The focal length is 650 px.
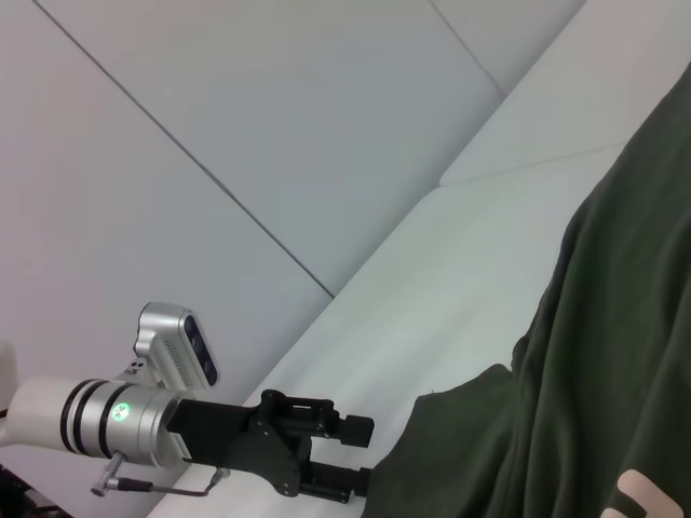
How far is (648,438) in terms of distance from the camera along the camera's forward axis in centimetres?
31.6

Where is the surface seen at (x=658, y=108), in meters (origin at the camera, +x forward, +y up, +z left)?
(0.553, 0.128, -0.256)

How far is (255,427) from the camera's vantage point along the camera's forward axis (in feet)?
1.519

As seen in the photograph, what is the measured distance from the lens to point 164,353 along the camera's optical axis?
51.5 centimetres

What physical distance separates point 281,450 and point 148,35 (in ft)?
1.777

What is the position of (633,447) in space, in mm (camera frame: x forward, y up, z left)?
(317, -89, -135)

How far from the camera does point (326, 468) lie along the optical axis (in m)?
0.491

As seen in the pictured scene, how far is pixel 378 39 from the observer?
0.887m

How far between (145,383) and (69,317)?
0.295 metres

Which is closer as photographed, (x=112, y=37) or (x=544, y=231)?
(x=544, y=231)

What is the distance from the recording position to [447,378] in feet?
1.649

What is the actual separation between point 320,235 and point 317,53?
23.8 cm

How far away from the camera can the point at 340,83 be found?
87.0 cm

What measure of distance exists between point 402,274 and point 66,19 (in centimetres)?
47.5

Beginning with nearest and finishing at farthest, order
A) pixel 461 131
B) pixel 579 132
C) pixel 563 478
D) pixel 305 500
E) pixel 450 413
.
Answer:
1. pixel 563 478
2. pixel 450 413
3. pixel 305 500
4. pixel 579 132
5. pixel 461 131

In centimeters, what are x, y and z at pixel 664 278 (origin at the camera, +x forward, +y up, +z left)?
(39.4, -1.0, -18.7)

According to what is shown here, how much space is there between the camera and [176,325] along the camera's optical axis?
50.7 centimetres

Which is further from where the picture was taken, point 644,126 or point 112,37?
point 112,37

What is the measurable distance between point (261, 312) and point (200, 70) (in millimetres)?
309

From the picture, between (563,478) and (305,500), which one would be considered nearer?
(563,478)

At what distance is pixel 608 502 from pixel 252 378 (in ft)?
1.936

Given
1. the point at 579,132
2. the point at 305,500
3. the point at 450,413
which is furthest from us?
the point at 579,132

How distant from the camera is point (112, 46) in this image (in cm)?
76.4
